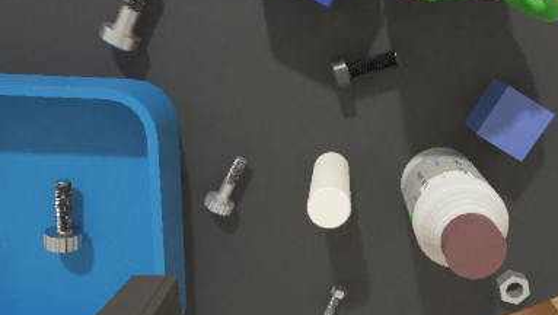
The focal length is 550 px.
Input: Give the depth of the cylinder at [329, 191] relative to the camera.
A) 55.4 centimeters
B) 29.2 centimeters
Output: B
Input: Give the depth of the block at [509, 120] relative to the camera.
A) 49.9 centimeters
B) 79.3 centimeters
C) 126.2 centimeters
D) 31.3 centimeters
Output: D
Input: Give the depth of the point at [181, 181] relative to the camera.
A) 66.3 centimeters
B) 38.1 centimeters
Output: B
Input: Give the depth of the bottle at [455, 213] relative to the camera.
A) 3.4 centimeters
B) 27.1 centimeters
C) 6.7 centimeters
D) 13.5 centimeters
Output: B
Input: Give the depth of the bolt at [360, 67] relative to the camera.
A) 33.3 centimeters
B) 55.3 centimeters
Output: A
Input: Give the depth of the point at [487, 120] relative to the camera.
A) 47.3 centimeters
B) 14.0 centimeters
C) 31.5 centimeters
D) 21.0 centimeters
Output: C
